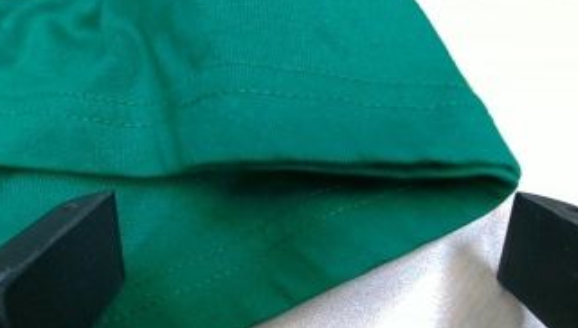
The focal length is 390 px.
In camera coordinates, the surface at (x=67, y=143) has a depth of 3.6 in.
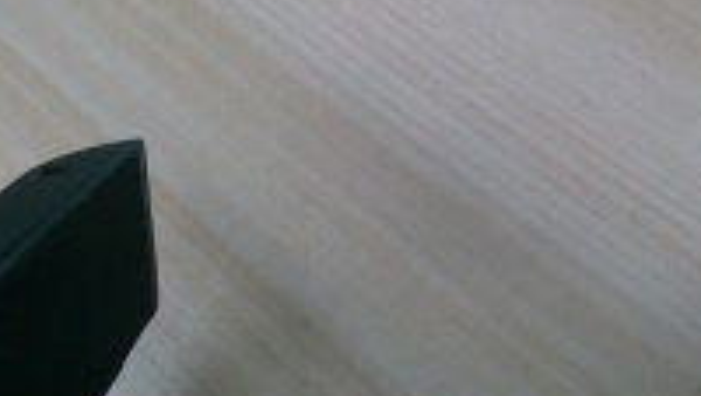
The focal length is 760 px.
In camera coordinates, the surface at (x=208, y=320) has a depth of 4.6 in.
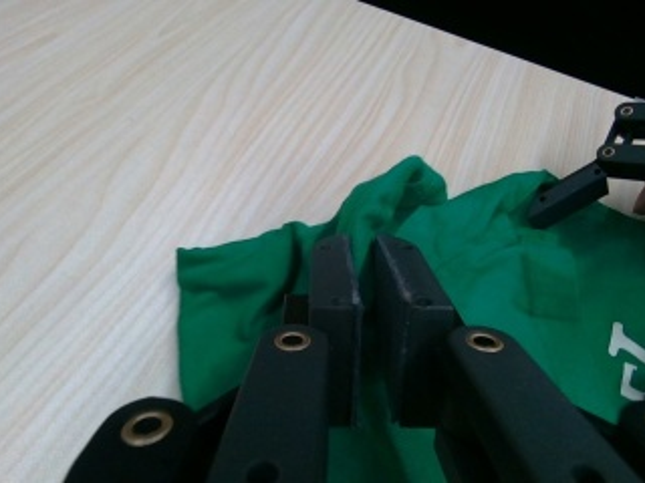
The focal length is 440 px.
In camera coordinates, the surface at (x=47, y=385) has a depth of 6.6 in.
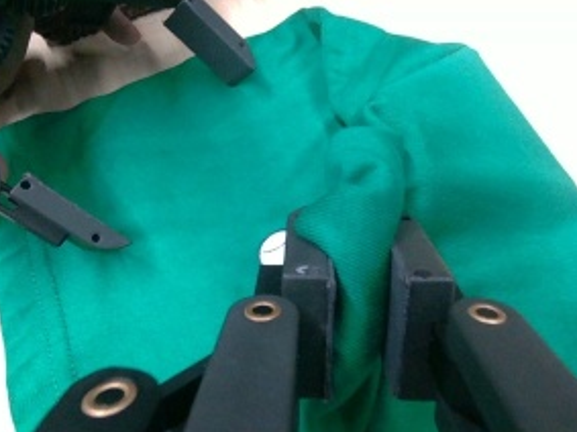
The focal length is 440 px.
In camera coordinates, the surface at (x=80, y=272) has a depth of 6.7 in.
